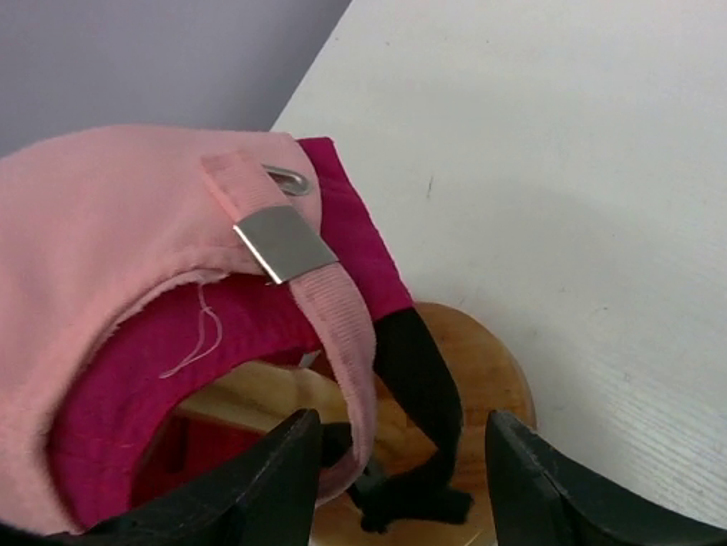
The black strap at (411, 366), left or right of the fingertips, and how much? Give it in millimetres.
5mm right.

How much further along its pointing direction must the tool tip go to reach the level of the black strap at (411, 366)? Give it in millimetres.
About 11mm.

